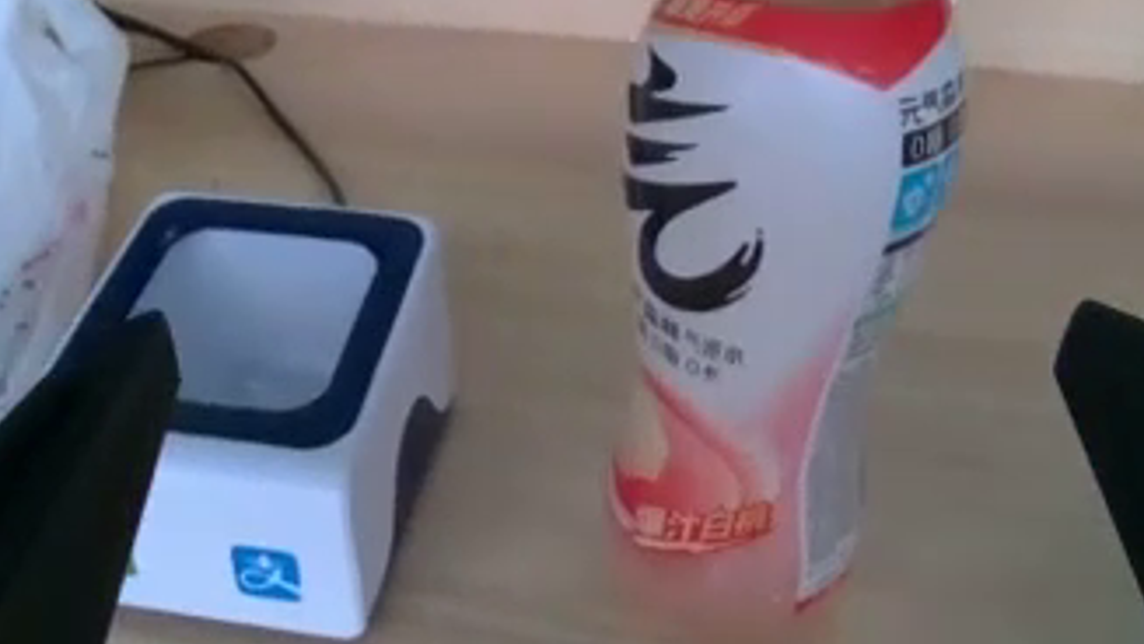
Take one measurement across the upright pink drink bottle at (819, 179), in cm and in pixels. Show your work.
Actual span ≈ 6.0 cm
Edges: (628, 160), (945, 192)
Apparent span = √((945 − 628)² + (192 − 160)²) = 319 px
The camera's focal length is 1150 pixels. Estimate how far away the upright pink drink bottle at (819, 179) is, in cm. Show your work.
Depth = focal length × actual span / apparent span = 1150 × 6.0 / 319 = 21.6 cm
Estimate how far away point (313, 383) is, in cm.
30.0
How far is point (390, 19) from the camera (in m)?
0.611
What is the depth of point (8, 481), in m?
0.091
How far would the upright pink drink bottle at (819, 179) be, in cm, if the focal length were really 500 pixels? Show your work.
Depth = focal length × actual span / apparent span = 500 × 6.0 / 319 = 9.4 cm
